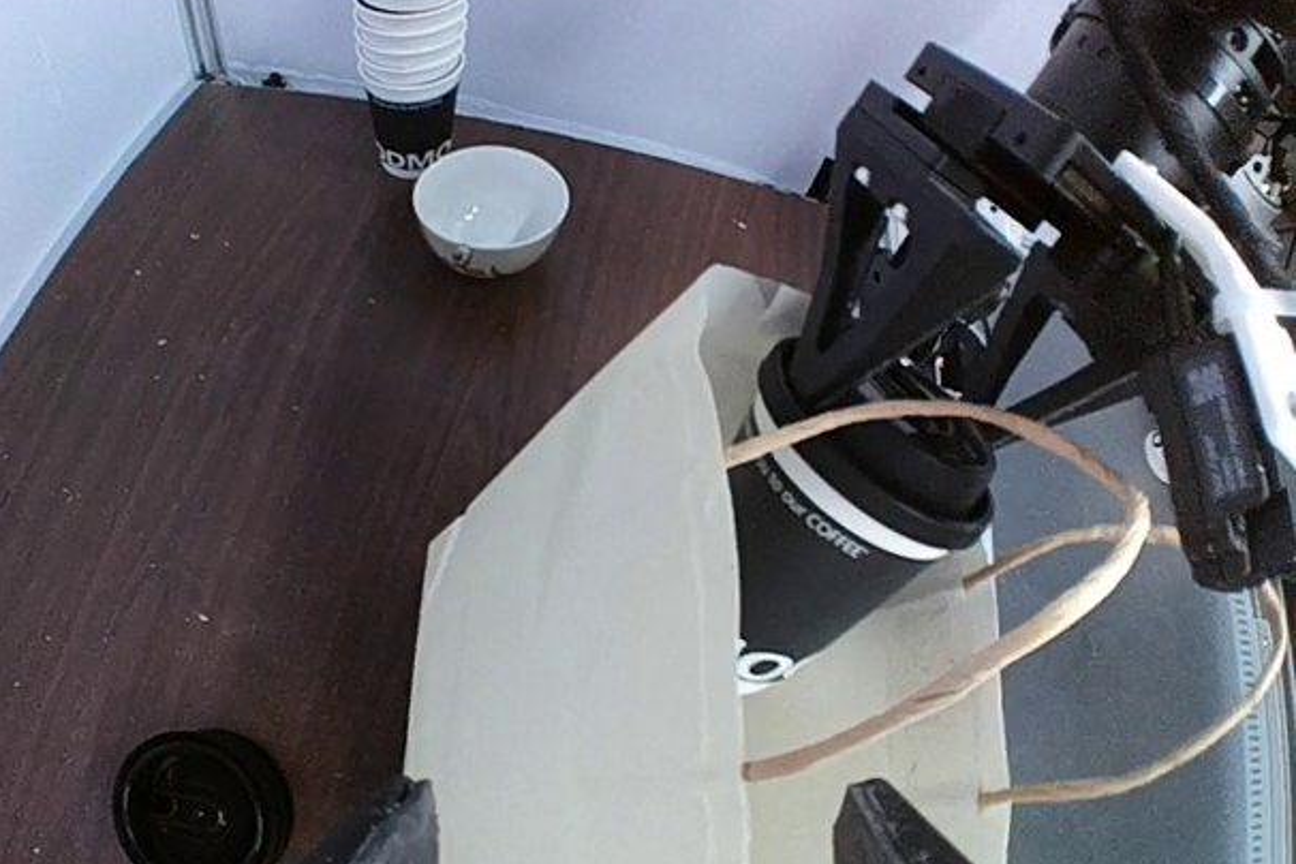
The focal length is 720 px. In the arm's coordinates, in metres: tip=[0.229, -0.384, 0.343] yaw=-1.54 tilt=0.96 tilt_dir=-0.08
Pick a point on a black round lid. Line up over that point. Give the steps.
Black round lid: pixel (199, 798)
Going straight down, the gripper lands at: (548, 824)
Gap right in the image ≈ -0.188 m
Gap up in the image ≈ -0.009 m, ignoring height (the point only appears above the landing spot because of the viewpoint)
Image right, in the arm's axes = (cos(yaw), sin(yaw)) = (cos(-1.54), sin(-1.54)) = (0.031, -1.000)
Image up, in the arm's axes = (-sin(yaw), cos(yaw)) = (1.000, 0.031)
Move = gap right × image right + gap up × image up = -0.188 × (0.031, -1.000) + (-0.009) × (1.000, 0.031) = (-0.015, 0.188) m
Target = tip + move = (0.229, -0.384) + (-0.015, 0.188) = (0.214, -0.196) m
Length of the move = √((-0.015)² + 0.188²) = 0.189 m
Already lined up (within 0.02 m)? 0.189 ≥ 0.02, so no
